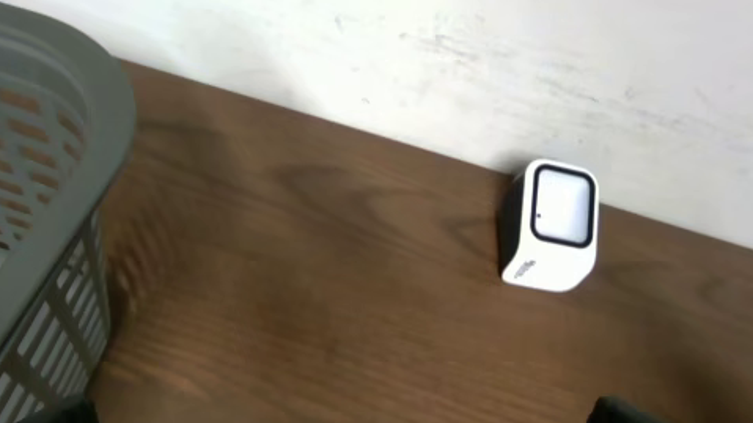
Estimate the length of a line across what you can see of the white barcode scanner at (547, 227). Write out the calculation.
Physical size ≈ 14.0 cm
Edge pixels: (544, 289), (551, 160)
Apparent size = √((551 − 544)² + (289 − 160)²) = 129 px
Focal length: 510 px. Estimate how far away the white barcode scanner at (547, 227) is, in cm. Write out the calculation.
Distance from the camera = focal length × physical size ÷ apparent size = 510 × 14.0 ÷ 129 = 55.3 cm
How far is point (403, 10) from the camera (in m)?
0.493
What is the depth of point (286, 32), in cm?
54.2
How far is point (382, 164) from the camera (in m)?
0.615
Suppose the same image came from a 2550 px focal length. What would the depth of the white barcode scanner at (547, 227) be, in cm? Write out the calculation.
Distance from the camera = focal length × physical size ÷ apparent size = 2550 × 14.0 ÷ 129 = 276.7 cm
